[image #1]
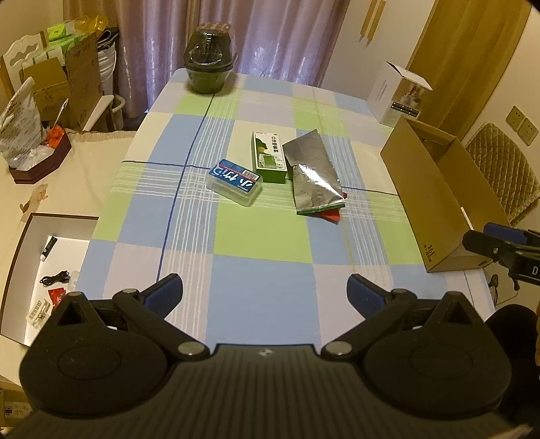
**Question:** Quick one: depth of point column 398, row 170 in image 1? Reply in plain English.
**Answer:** Somewhere near 49.6 cm.

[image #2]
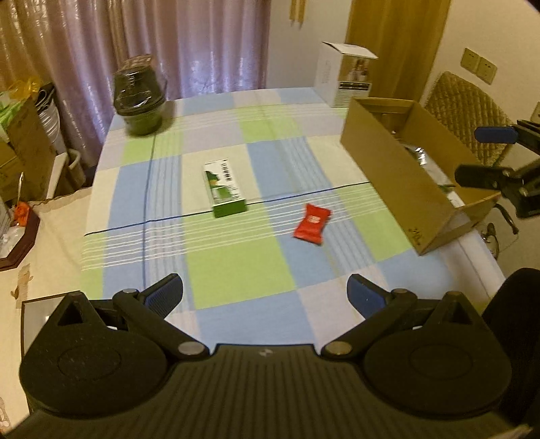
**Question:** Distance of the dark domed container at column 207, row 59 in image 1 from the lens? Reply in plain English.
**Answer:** 47.5 cm, roughly.

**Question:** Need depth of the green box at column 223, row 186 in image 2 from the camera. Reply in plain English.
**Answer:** I'd estimate 41.2 cm.

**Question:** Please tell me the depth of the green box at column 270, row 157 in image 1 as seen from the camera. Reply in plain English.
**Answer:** 42.9 cm or so.

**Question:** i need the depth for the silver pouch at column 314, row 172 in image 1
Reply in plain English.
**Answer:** The depth is 40.4 cm.

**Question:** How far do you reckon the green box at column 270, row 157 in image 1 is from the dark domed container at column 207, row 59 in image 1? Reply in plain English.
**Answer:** 28.9 cm or so.

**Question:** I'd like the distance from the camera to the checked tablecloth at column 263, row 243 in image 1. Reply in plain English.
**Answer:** It's 35.8 cm away.

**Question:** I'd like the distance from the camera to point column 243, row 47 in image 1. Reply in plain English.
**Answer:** Roughly 128.8 cm.

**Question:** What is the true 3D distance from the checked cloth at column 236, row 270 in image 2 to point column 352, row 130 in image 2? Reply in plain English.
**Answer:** I'd say 37.3 cm.

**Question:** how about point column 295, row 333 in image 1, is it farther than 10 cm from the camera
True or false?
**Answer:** true

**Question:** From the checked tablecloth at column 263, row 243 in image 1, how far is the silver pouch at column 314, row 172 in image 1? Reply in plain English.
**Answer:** About 14.4 cm, straight-line.

